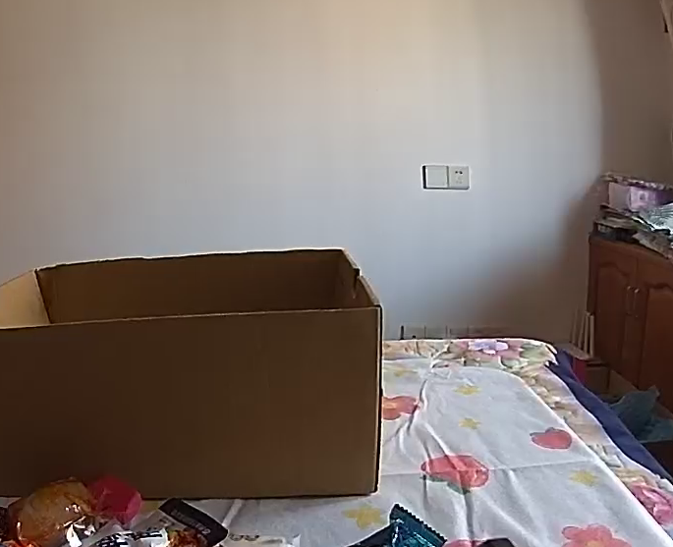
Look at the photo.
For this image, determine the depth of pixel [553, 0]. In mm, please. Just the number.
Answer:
1938
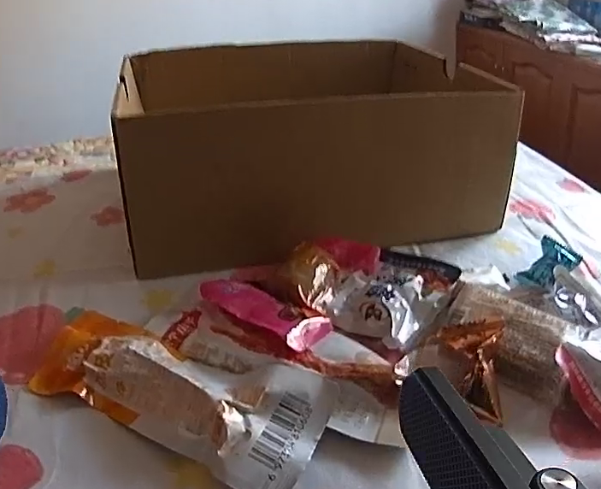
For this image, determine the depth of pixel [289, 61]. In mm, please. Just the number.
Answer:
471
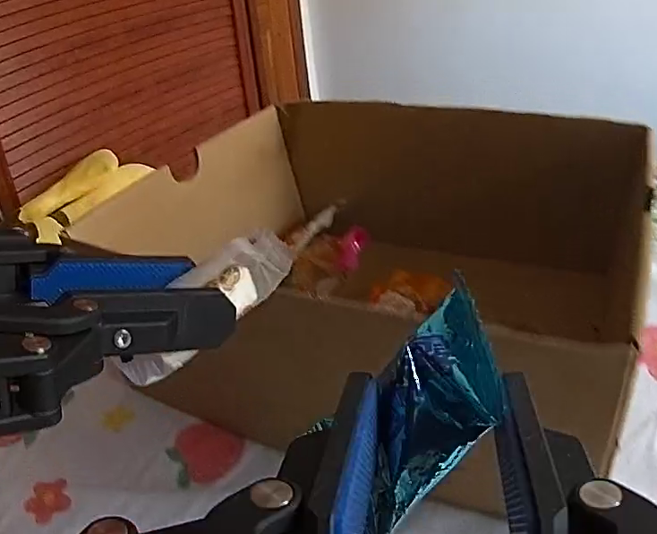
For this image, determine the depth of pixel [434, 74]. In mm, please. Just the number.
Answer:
1911
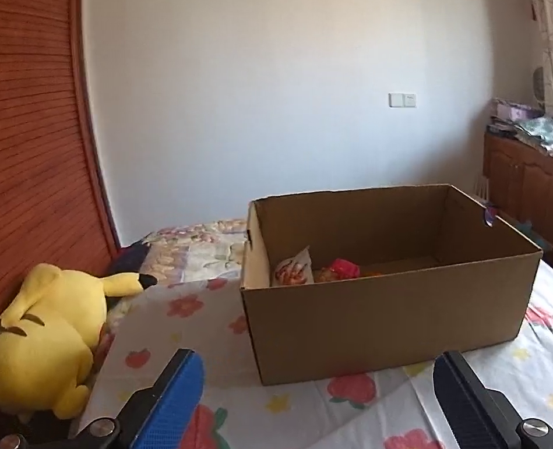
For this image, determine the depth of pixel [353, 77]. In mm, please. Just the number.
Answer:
1775
